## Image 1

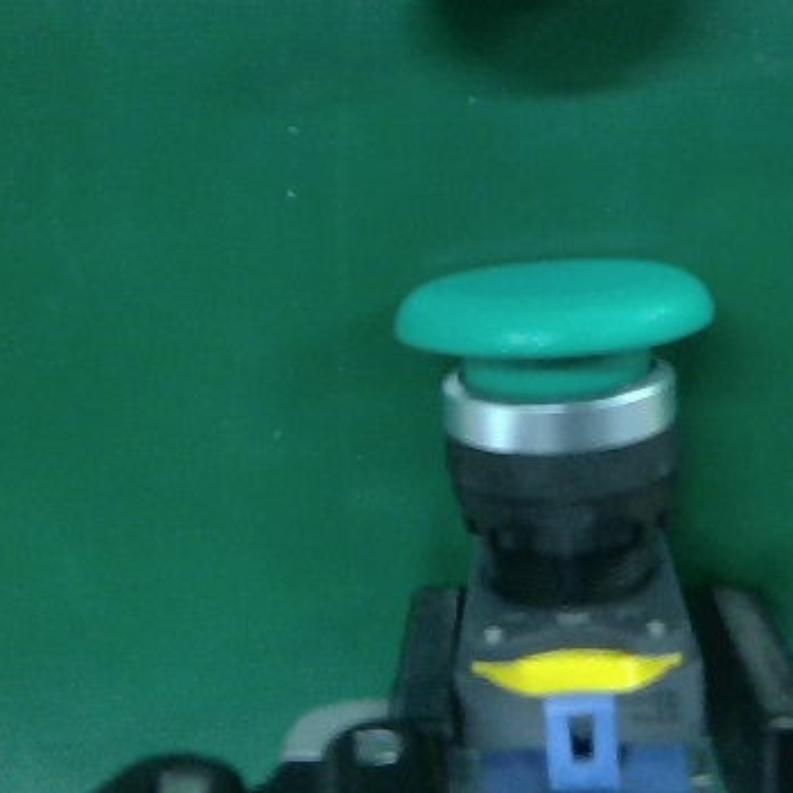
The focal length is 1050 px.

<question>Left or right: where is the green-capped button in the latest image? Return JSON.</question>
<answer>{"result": "right"}</answer>
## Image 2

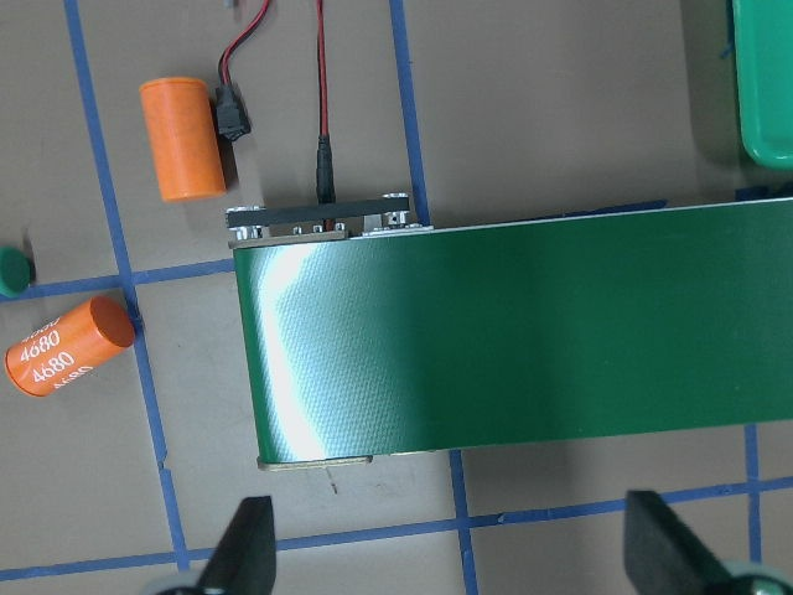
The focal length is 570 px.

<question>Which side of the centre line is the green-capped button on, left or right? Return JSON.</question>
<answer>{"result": "left"}</answer>
